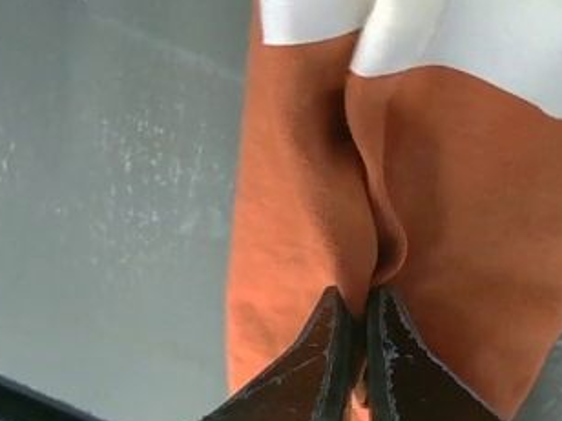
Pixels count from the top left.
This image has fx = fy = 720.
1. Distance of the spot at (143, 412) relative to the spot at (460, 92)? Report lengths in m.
0.203 m.
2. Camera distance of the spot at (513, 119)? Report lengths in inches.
4.6 in.
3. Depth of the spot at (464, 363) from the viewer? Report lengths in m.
0.155 m.
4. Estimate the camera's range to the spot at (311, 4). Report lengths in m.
0.110 m.
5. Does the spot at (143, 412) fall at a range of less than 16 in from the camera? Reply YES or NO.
YES.
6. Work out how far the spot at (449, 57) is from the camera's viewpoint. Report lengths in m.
0.115 m.
